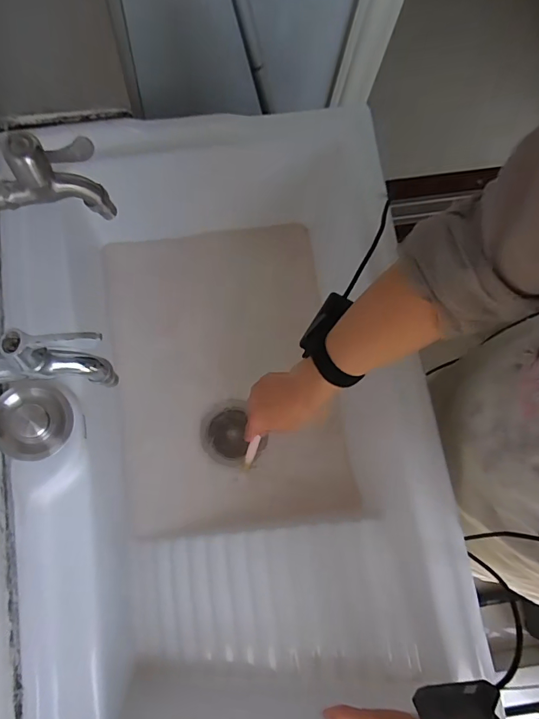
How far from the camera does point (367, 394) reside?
60.5 cm

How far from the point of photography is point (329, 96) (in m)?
0.979

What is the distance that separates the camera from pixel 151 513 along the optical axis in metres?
0.568

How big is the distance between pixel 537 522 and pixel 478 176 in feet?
5.300

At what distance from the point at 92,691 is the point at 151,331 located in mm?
510

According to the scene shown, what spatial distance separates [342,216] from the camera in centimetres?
69.0

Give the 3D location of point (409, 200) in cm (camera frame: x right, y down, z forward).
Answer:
(46.1, -52.2, 164.9)

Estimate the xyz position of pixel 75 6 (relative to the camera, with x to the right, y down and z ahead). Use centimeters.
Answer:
(-36.6, -62.4, 83.9)

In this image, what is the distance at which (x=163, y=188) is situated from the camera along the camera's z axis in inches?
26.18

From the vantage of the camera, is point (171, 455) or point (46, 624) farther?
point (171, 455)

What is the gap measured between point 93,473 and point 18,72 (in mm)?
863

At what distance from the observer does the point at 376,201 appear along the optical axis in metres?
0.625

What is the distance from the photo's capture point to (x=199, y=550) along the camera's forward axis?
568mm

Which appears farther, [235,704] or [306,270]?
[306,270]

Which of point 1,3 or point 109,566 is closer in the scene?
point 109,566

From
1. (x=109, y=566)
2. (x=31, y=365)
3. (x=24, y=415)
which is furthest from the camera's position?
(x=109, y=566)

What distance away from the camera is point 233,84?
88.2cm

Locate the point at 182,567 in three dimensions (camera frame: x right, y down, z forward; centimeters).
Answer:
(-13.0, 30.5, 55.3)

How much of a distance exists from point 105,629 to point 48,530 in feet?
0.491

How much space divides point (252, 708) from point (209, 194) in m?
0.711

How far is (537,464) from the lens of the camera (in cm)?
37.3

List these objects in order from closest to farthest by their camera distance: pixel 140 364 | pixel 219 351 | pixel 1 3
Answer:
pixel 140 364 < pixel 219 351 < pixel 1 3

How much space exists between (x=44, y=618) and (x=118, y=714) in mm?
141
